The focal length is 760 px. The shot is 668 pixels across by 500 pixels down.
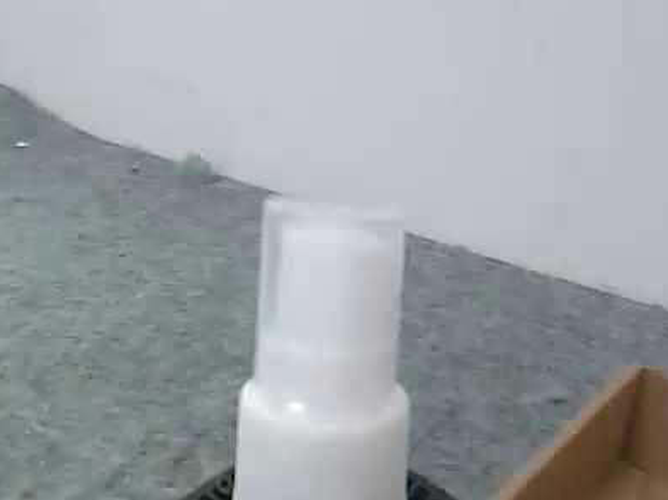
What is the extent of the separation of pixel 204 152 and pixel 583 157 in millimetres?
296

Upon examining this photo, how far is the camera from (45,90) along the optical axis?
691mm

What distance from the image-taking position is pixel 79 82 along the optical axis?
66.1 centimetres

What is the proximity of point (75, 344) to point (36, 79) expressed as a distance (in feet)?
1.272

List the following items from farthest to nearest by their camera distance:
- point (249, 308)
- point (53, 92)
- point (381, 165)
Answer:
point (53, 92) > point (381, 165) > point (249, 308)

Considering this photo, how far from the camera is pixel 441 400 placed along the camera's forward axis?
344mm

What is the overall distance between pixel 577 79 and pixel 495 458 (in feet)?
0.750

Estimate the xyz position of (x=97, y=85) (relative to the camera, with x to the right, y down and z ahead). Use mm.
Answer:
(-191, -132, 650)

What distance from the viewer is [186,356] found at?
0.369 metres

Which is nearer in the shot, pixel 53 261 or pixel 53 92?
pixel 53 261

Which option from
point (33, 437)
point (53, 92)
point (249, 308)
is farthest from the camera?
point (53, 92)

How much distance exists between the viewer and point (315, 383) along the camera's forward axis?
0.101 metres

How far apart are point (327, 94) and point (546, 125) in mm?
157

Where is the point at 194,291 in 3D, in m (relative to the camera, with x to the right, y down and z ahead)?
(-0.075, 0.023, 0.417)

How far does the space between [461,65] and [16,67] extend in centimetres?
42.4

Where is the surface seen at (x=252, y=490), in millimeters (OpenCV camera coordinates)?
(-11, 33, 103)

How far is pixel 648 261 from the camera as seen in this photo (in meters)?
0.442

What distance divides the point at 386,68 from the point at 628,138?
0.522ft

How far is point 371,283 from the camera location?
0.338 feet

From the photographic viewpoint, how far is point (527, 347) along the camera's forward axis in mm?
380

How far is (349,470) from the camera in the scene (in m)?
0.100

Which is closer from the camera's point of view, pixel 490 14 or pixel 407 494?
pixel 407 494

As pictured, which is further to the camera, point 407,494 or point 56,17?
point 56,17
